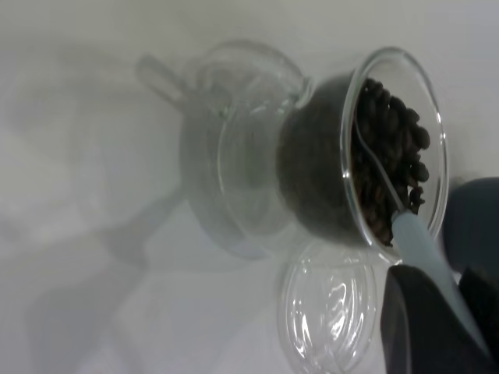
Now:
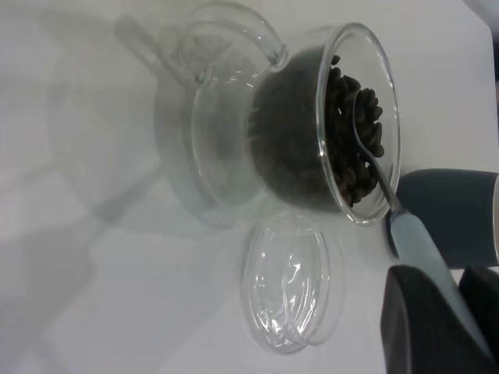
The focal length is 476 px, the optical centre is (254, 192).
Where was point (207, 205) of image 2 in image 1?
[235, 236]
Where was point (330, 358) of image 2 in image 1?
out of view
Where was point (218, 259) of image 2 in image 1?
[248, 290]
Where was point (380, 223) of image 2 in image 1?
[434, 244]
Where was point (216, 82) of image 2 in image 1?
[243, 111]
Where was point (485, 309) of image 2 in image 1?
on the gripper
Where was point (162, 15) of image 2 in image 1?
[186, 51]
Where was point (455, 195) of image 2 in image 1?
out of view
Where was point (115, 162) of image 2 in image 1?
[137, 199]
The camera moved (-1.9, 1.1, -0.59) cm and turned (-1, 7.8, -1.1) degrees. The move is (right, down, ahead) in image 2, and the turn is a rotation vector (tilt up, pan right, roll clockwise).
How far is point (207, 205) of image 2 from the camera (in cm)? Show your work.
Same point in image 1: (235, 236)
Lens distortion: small
Without the rotation = (235, 236) rotated by (1, -7.8, 1.1) degrees = (169, 227)
Shift in x = 169 - 207 = -38 px
Pixels from centre = 169 - 254 = -85 px
Depth = (focal length * move right - pixels from centre * move ahead) / shift = (476 * (-1.9) - (-85) * (-0.59)) / (-38) = (-904.4 - 50.15) / (-38) = -954.55 / (-38) = 25.1 cm
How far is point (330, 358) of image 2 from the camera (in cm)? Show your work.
Same point in image 1: out of view, so can't triangulate
Estimated depth ~ 35.0 cm
